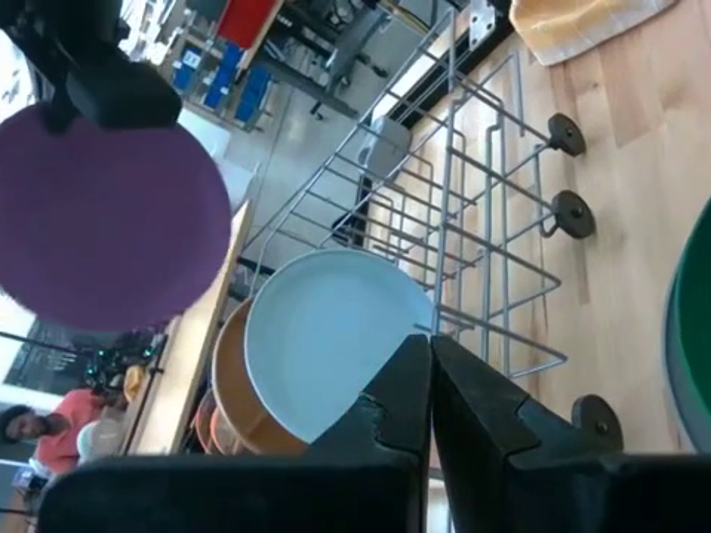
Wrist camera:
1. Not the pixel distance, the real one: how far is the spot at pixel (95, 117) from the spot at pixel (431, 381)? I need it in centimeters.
30.4 cm
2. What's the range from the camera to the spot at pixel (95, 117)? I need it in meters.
0.305 m
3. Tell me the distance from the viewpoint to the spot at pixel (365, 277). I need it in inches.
18.2 in
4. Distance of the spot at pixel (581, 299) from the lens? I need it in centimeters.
38.4 cm
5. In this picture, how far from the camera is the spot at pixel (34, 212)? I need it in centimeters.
38.6 cm
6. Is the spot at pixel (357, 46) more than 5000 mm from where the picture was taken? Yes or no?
no
